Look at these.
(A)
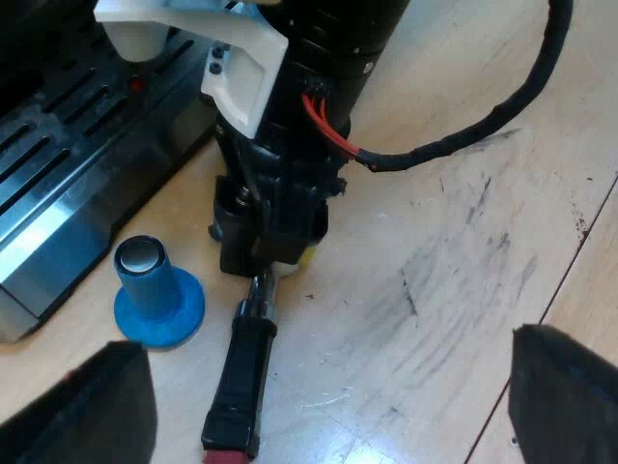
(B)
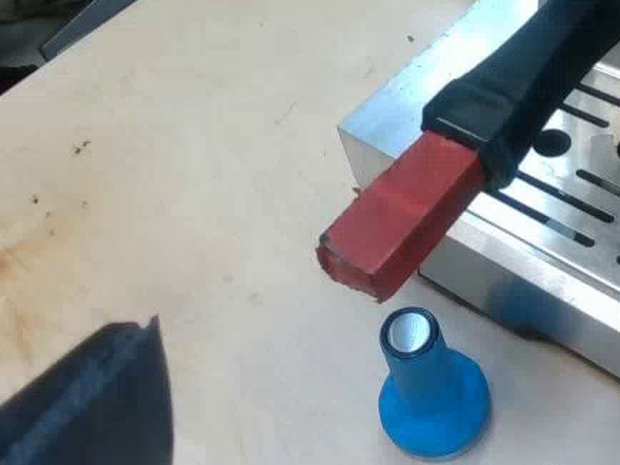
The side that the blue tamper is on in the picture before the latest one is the left.
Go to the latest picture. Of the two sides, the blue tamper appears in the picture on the right.
